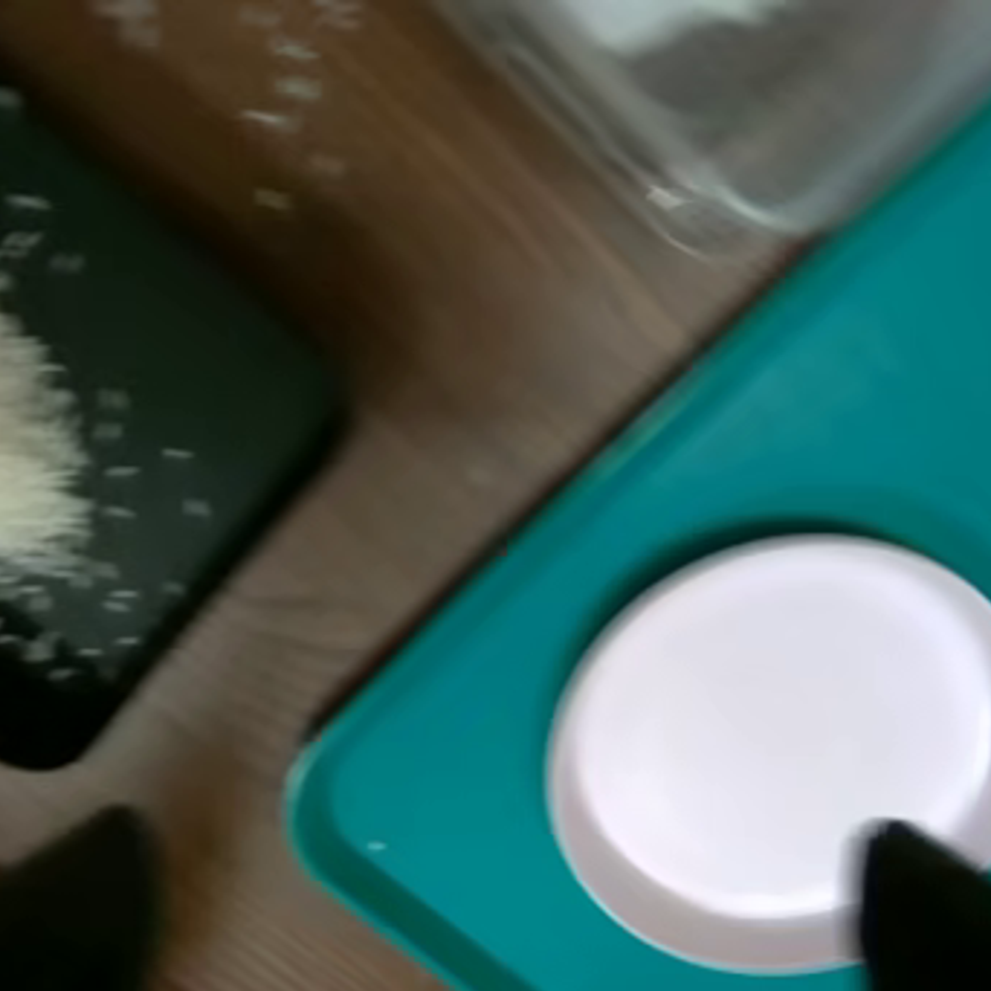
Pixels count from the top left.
(1) Give the distance from the end effector fingertips to the black tray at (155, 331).
Solution: 273mm
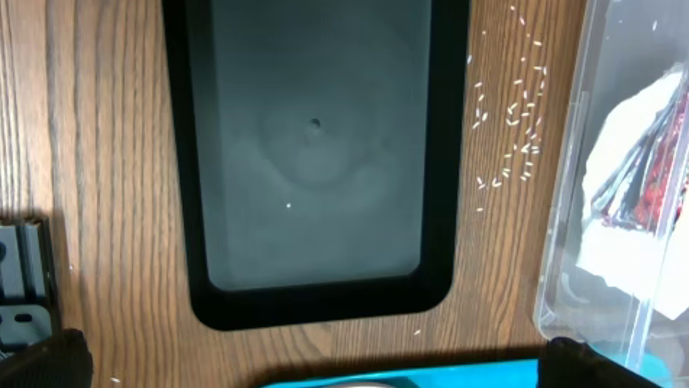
(2) Give the distance from the end effector fingertips to the black tray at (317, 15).
Solution: 267mm
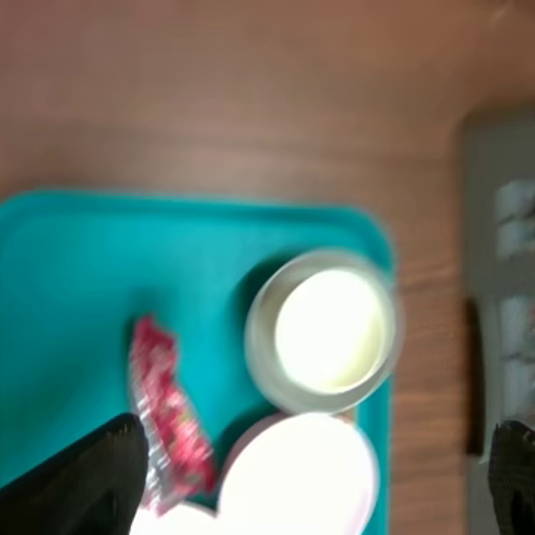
(3) Give the distance from the end effector fingertips to the red wrapper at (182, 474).
Solution: 282mm
